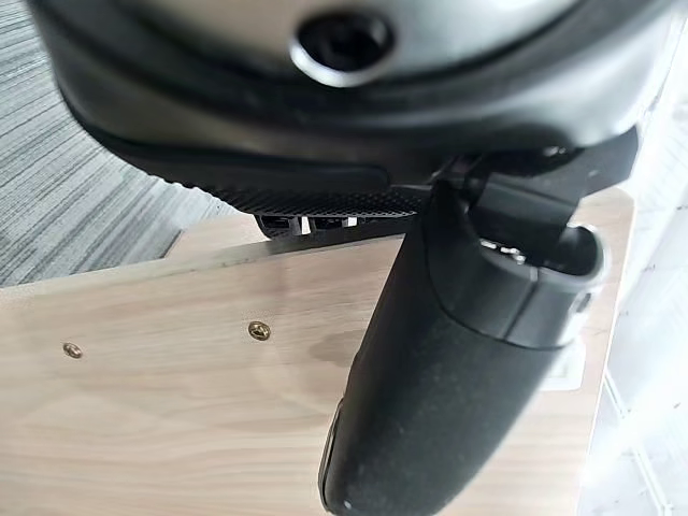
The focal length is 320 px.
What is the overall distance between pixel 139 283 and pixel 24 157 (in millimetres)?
824

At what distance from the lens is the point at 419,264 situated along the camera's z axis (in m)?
0.063

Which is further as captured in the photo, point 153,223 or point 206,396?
point 153,223

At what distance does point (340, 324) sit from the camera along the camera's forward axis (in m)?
0.130

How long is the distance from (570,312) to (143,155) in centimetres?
8.0

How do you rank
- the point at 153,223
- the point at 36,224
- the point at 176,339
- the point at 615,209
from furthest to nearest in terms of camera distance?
the point at 153,223 → the point at 36,224 → the point at 176,339 → the point at 615,209

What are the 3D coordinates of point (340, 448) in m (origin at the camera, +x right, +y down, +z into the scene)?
(-0.004, 0.044, 0.081)

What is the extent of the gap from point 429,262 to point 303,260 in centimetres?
6.8

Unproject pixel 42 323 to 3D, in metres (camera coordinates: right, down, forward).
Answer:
(-0.147, 0.024, 0.152)

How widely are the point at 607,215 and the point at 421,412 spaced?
0.094 metres

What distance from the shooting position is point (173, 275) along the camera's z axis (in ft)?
0.428

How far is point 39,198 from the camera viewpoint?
0.674 metres

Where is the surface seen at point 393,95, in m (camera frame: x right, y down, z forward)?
(0.005, -0.025, 0.045)

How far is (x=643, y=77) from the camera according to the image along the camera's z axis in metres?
0.045

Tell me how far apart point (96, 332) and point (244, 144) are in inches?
5.74

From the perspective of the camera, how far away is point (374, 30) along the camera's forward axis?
0.040m

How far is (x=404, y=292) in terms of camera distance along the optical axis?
0.215ft

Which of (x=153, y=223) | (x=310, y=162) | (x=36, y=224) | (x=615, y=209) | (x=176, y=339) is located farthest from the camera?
(x=153, y=223)

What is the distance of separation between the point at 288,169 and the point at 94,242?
932 millimetres

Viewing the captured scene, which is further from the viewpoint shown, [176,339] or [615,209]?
[176,339]

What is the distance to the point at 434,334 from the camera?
61 millimetres

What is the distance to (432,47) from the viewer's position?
0.133ft
